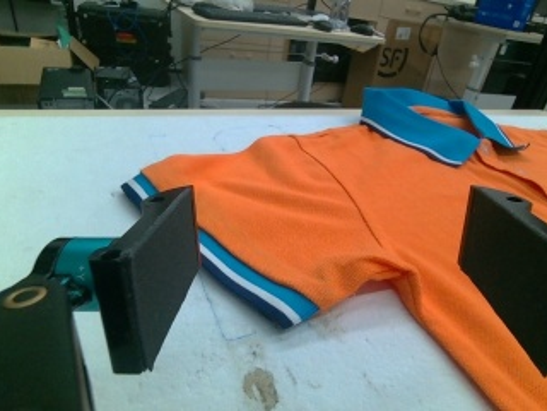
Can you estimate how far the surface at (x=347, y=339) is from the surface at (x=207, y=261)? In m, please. 0.076 m
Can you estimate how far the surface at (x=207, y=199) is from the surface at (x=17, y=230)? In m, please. 0.096 m
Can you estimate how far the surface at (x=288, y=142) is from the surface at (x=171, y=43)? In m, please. 2.648 m
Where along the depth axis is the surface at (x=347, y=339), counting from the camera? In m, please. 0.160 m
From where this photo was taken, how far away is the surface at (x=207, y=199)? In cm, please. 22.7 cm
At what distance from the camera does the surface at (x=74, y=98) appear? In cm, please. 129.8 cm
